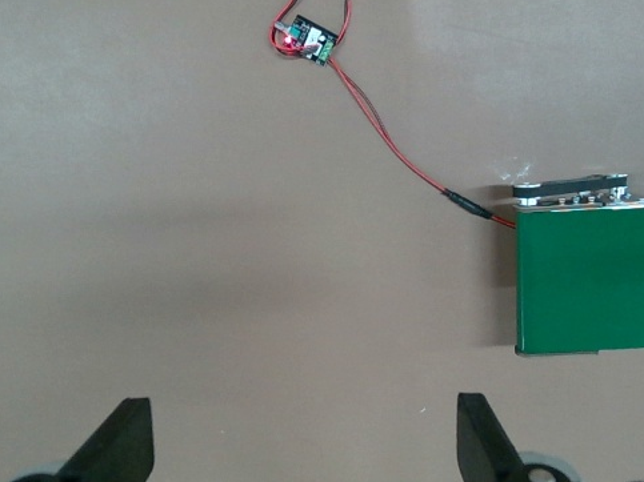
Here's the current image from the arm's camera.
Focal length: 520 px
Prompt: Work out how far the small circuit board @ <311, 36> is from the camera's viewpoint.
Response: 538 millimetres.

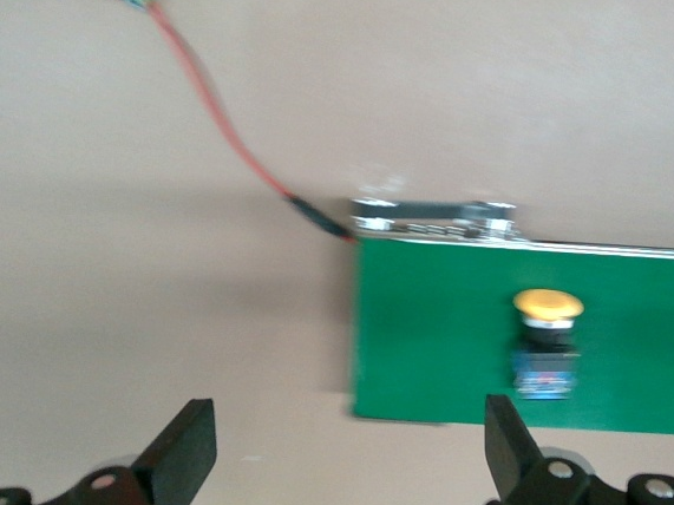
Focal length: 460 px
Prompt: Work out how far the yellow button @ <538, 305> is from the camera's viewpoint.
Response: 341 millimetres.

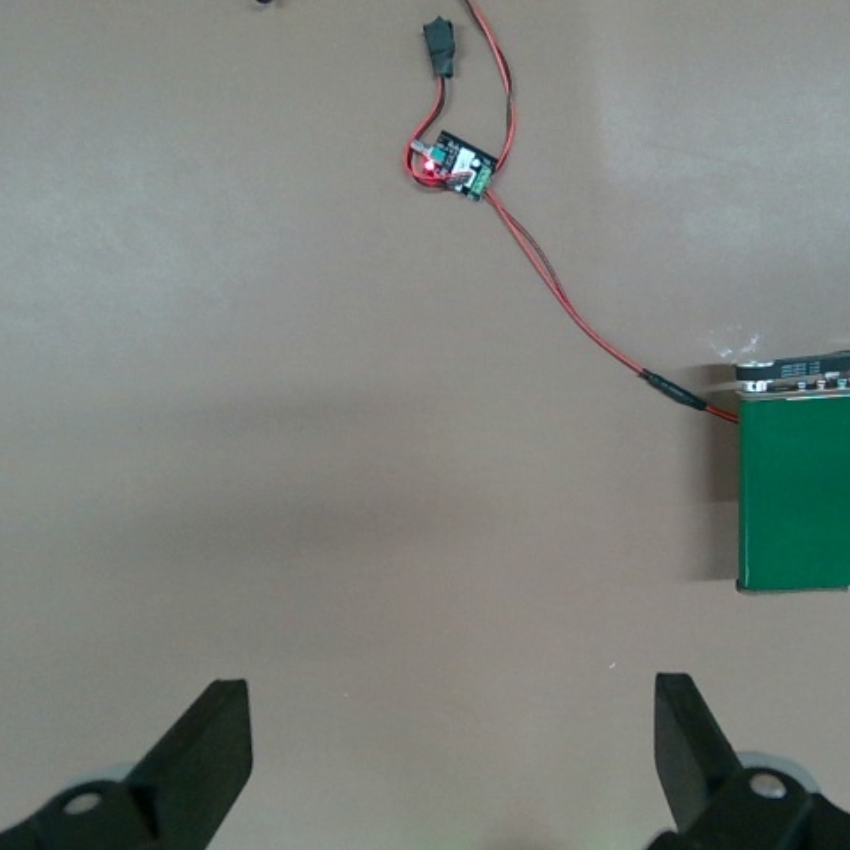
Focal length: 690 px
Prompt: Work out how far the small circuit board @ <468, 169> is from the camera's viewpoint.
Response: 522 millimetres.

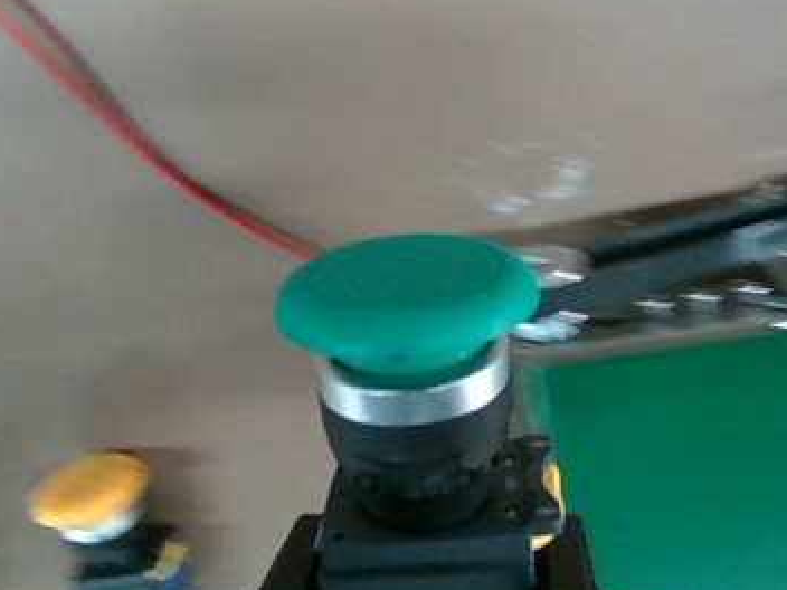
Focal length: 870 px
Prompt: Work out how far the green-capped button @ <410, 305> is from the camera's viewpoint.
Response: 125 millimetres.

